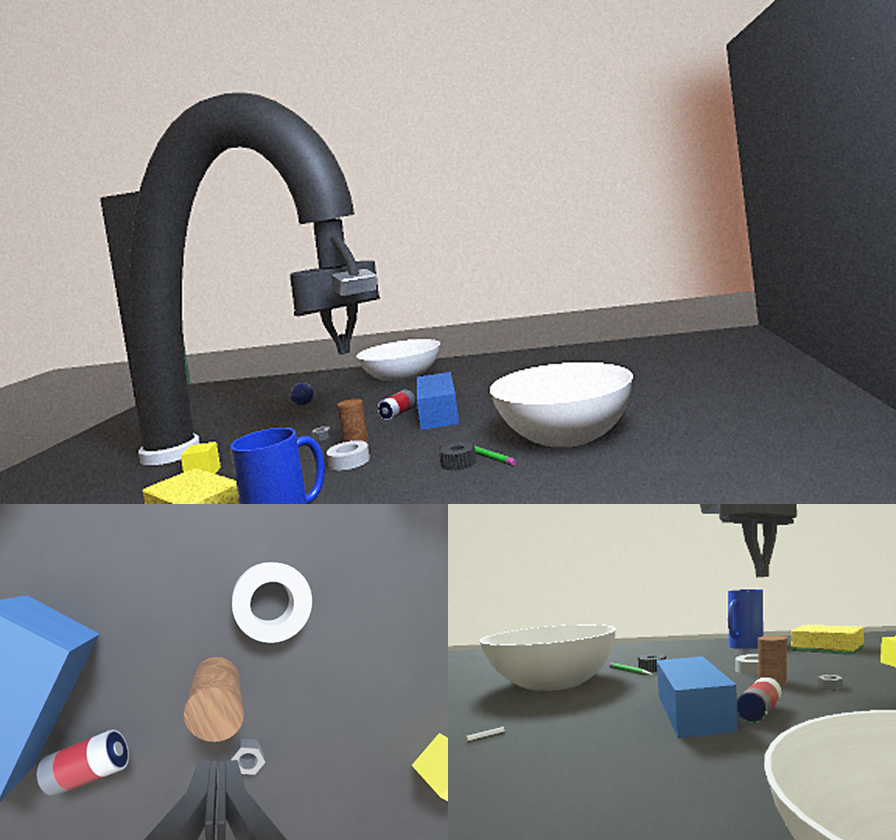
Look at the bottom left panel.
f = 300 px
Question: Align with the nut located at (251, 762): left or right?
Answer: Right

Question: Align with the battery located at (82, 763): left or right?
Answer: Left

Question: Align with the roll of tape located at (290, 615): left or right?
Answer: Right

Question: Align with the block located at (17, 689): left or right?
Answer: Left

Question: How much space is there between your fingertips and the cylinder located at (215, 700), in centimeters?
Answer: 8.0cm

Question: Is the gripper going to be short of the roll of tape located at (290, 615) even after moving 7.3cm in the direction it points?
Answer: Yes

